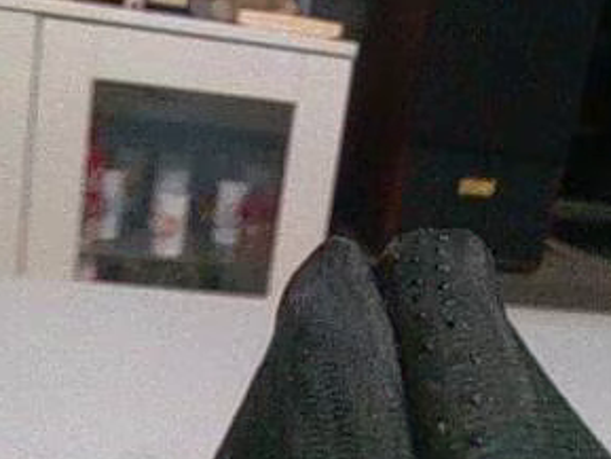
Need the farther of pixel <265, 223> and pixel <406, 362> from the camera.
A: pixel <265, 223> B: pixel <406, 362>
A
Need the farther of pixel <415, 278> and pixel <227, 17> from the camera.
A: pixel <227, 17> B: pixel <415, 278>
A
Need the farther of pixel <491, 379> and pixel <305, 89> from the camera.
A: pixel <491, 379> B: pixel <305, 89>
B
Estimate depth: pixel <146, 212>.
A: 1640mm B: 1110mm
B
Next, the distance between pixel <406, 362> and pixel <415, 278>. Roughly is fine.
14mm.
